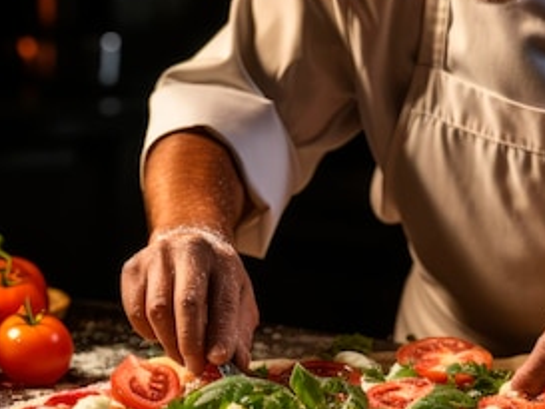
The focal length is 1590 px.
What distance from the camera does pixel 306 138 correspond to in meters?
2.70

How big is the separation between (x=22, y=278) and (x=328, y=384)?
618 mm

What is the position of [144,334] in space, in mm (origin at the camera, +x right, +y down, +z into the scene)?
(-174, 177, 2165)

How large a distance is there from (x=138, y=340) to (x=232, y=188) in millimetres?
300

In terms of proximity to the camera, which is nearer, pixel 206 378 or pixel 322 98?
pixel 206 378

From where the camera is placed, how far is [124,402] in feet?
6.71

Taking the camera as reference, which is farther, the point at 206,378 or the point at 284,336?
the point at 284,336

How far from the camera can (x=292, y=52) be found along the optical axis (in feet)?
8.58

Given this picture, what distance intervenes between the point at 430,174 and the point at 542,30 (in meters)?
0.29

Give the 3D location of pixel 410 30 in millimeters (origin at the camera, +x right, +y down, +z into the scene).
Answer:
(224, -282, 2590)

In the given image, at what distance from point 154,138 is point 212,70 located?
0.17 meters

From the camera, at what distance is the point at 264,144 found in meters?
2.55

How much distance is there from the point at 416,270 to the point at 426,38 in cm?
46

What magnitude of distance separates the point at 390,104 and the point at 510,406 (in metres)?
0.78

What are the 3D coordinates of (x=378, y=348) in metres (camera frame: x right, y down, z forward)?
(0.17, 0.22, 2.48)

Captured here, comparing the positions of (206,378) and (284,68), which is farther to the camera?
(284,68)

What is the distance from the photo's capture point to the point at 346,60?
8.73 ft

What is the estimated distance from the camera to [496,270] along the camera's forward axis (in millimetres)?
2514

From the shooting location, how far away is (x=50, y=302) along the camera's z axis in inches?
104

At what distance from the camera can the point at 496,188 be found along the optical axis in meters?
2.47

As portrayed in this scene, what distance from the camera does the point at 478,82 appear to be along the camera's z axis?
2493 millimetres
